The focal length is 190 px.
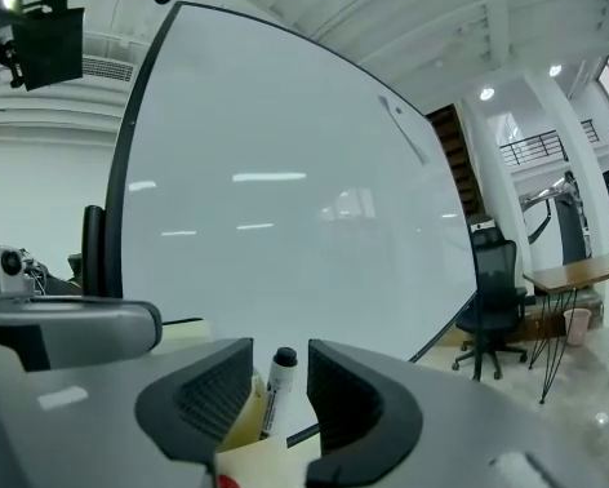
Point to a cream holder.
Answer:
(258, 487)

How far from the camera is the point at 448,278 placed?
550 mm

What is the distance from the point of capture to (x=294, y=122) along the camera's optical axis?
1.021 ft

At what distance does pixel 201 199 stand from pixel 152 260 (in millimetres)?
87

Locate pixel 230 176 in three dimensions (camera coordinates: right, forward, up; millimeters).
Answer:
(-92, 227, 86)

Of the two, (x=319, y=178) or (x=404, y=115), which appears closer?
(x=319, y=178)

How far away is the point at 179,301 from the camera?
0.17 meters

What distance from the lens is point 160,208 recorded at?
6.83 inches

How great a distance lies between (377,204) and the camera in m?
0.39

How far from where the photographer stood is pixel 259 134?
0.869ft

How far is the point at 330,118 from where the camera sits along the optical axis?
37.3 centimetres

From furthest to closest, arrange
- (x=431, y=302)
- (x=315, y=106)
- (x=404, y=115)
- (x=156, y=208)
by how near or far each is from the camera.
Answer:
(x=404, y=115), (x=431, y=302), (x=315, y=106), (x=156, y=208)

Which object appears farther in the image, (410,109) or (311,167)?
(410,109)

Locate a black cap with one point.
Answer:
(285, 358)

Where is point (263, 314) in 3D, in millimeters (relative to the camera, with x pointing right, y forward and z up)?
(-47, 218, -83)

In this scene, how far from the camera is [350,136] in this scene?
39.4cm

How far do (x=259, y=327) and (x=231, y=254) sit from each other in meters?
0.09

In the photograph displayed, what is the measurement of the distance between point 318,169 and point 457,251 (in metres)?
0.66

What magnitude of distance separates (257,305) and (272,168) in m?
0.19
